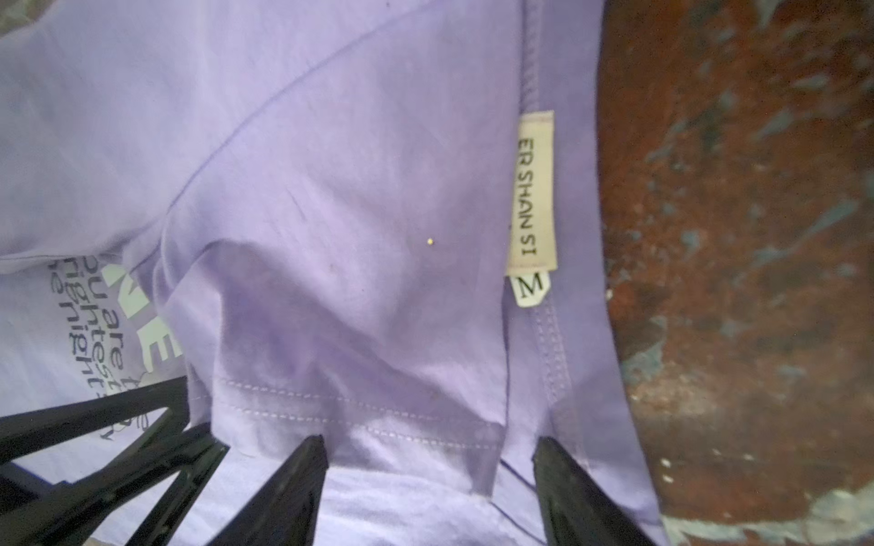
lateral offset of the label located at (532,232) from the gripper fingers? The sideways correction needed to align the end effector with the label located at (532,232) is 30 mm to the right.
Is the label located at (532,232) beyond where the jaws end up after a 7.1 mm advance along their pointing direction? Yes
